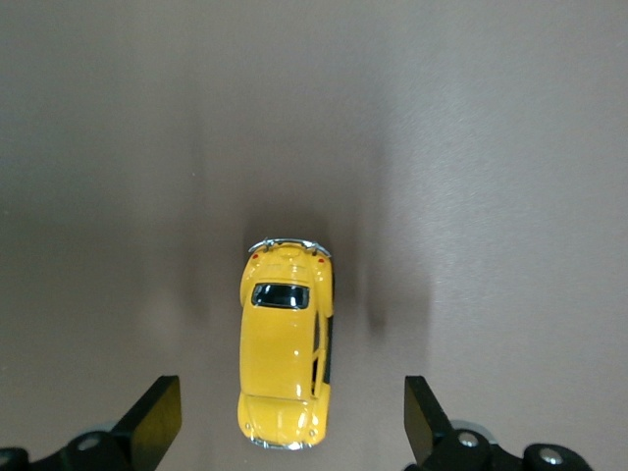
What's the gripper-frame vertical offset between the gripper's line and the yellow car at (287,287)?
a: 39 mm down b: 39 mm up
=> b: 39 mm up
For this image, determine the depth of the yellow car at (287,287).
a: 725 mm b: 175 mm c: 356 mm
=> b: 175 mm
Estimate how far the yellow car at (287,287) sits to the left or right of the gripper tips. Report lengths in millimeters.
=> 3 mm to the left.
